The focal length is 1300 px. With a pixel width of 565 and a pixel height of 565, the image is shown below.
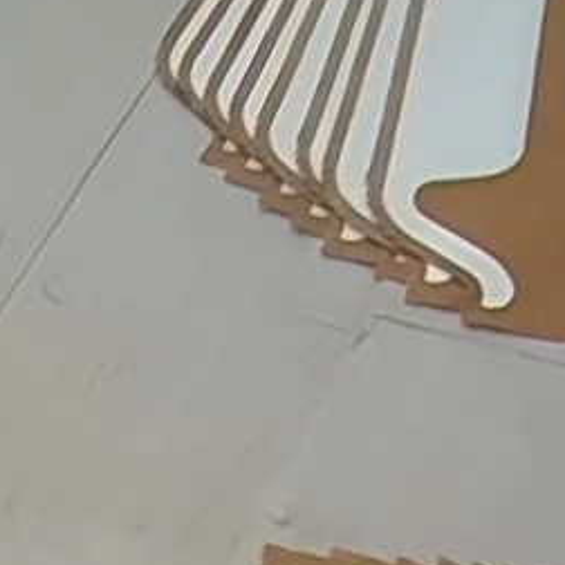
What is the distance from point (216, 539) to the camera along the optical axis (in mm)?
572

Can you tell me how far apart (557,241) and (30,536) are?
30.9cm

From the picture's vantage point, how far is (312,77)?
2.496ft

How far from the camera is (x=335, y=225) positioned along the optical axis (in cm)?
69.7

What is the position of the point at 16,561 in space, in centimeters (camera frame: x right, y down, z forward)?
(-11.9, 12.6, 57.2)

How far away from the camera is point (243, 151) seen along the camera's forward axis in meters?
0.736

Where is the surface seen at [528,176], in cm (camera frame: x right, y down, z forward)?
(13.1, -5.6, 71.5)

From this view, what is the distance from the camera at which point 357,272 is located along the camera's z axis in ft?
2.231

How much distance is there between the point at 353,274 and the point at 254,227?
0.064 metres

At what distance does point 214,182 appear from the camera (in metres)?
0.730

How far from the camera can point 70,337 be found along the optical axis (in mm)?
653

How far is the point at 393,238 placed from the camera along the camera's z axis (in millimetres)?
691

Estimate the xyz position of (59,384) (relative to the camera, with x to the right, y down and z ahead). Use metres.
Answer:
(-0.109, 0.050, 0.627)

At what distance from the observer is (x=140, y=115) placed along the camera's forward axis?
30.55 inches
